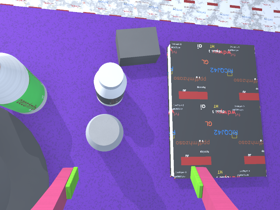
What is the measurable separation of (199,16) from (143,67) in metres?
1.242

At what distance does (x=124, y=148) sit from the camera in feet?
1.185

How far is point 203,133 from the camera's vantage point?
1.172 feet

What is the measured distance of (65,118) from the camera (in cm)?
35.8

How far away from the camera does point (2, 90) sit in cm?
24.6

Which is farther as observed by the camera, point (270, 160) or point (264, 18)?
point (264, 18)

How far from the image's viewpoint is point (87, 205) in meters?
0.341

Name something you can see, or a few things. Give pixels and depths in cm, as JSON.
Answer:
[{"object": "block", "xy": [137, 46], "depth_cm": 35.2}, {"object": "bottle", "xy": [104, 132], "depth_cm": 23.3}, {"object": "book", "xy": [214, 110], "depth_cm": 36.6}]

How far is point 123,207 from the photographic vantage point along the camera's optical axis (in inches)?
13.65

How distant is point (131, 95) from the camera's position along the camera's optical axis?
37.7 cm

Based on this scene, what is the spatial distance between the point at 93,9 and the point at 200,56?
3.856 ft

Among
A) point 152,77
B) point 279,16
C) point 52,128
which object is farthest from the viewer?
point 279,16

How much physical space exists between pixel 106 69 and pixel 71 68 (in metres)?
0.116

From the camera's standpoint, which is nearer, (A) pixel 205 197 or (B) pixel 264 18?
(A) pixel 205 197

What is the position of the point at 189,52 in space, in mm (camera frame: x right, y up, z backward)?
(79, 84, -377)

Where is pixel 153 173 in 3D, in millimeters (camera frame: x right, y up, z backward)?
(21, -105, -360)

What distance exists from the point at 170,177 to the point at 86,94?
182 millimetres

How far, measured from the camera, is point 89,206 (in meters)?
0.341
